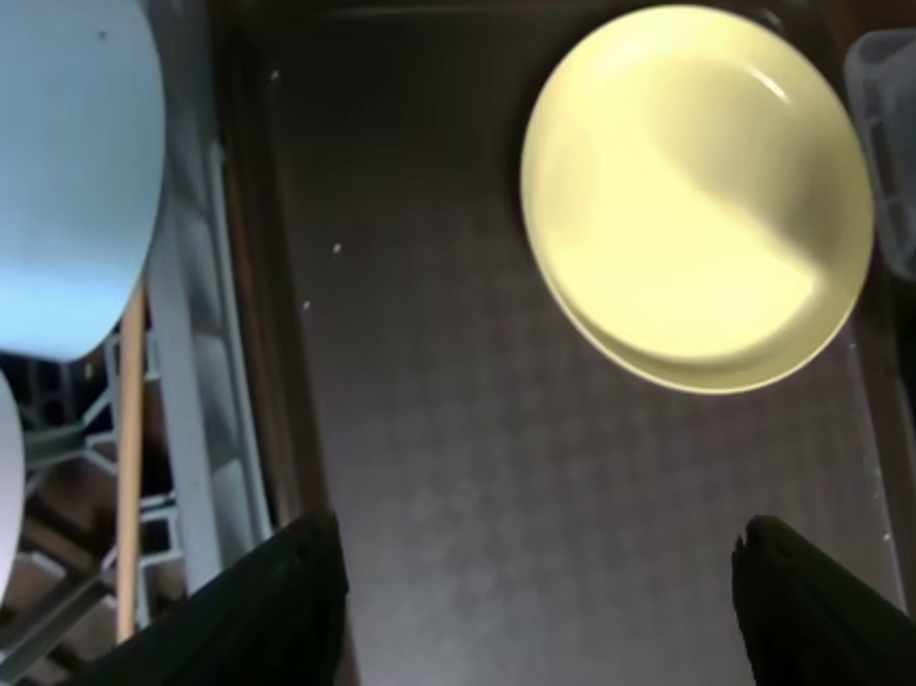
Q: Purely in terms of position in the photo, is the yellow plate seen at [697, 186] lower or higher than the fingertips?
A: higher
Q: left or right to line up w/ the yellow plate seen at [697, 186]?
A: right
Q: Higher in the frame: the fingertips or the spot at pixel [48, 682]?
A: the fingertips
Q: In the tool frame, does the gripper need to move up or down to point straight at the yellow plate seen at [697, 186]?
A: down
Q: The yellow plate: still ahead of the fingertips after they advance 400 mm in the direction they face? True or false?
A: false
